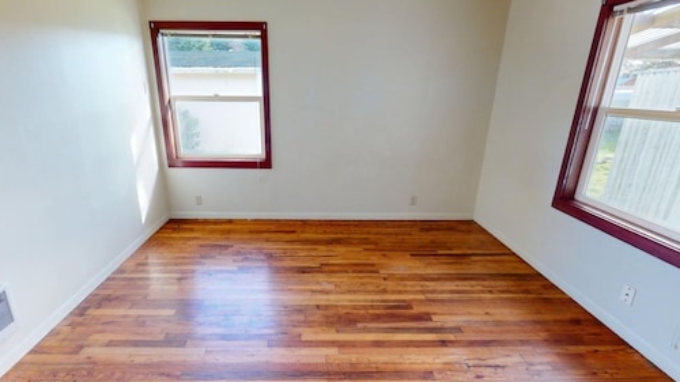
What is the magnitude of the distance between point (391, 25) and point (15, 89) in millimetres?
2948

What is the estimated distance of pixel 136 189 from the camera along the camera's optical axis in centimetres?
291

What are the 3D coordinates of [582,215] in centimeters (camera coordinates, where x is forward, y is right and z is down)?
(245, 166, 17)

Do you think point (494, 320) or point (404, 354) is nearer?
point (404, 354)

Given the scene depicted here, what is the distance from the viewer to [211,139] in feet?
11.4

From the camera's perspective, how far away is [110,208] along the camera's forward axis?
2.51 m

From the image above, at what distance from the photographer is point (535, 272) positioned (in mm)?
2904

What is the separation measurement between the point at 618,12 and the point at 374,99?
1851 millimetres

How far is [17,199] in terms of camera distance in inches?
64.6

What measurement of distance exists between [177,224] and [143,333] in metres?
1.72

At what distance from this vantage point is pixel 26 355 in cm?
169

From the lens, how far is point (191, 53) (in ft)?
10.4

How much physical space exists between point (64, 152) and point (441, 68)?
129 inches

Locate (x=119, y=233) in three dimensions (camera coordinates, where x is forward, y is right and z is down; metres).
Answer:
(2.64, -1.90, 0.36)

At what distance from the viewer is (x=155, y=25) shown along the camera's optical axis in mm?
2970

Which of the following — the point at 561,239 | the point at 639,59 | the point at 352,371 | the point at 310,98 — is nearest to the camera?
the point at 352,371

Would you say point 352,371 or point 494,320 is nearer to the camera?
point 352,371

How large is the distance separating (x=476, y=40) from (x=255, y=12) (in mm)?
2167

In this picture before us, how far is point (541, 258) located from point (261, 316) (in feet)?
7.60

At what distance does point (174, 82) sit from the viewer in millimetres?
3243

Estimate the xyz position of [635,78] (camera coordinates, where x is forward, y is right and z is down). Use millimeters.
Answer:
(2204, 1805, -698)

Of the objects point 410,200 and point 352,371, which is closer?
point 352,371

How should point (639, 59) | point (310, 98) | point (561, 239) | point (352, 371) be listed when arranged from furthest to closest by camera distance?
point (310, 98) > point (561, 239) > point (639, 59) > point (352, 371)
